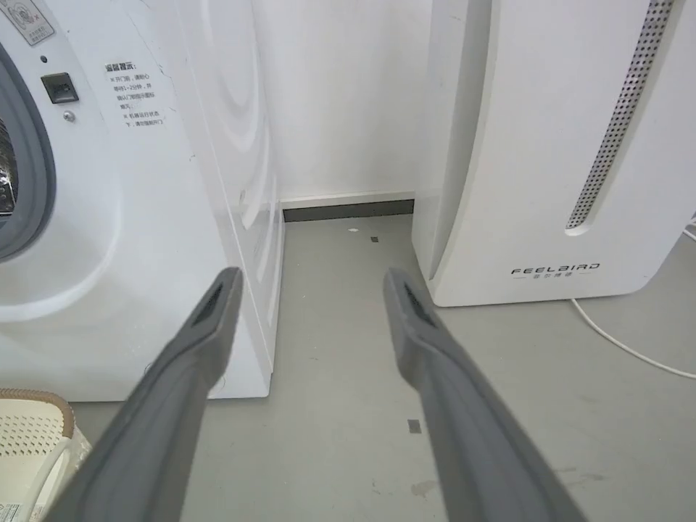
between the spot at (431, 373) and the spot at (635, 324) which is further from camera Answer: the spot at (635, 324)
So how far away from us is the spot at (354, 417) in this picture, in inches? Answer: 21.5 inches
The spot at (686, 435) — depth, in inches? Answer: 20.3 inches
